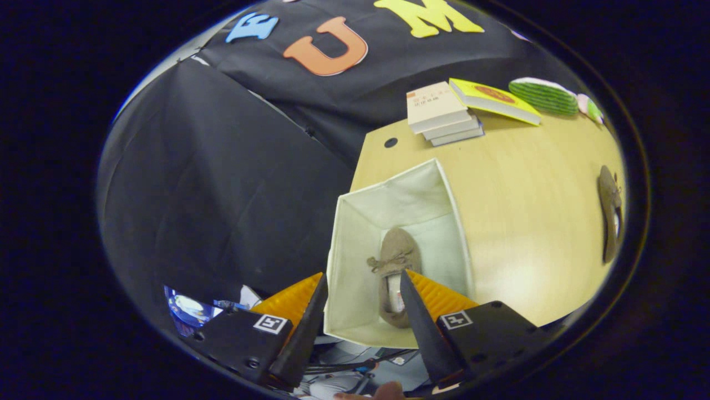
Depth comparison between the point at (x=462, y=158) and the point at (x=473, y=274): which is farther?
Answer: the point at (x=462, y=158)
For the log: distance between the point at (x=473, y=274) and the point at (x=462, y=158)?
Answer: 0.323 meters
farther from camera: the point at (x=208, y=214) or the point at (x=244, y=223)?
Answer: the point at (x=244, y=223)
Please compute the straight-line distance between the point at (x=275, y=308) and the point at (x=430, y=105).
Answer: 0.563 meters
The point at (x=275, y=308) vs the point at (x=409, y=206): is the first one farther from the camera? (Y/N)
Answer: N
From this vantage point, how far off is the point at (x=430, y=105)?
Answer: 0.408 meters
